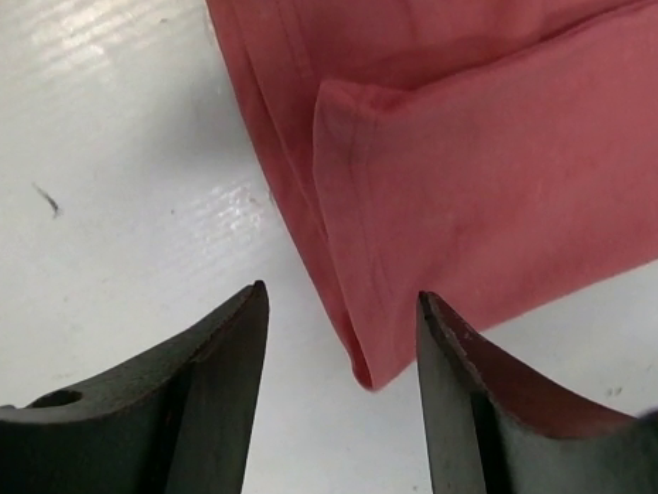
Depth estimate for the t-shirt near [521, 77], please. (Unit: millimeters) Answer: 201 mm.
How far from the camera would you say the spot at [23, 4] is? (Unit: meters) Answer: 0.177 m.
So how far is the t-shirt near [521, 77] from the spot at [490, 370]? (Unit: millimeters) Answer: 146 mm.
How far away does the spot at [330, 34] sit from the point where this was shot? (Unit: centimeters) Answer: 19.0 cm.
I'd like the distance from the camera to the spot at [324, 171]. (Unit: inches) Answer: 7.6 in.
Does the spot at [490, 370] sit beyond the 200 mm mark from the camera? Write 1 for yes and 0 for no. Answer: 0
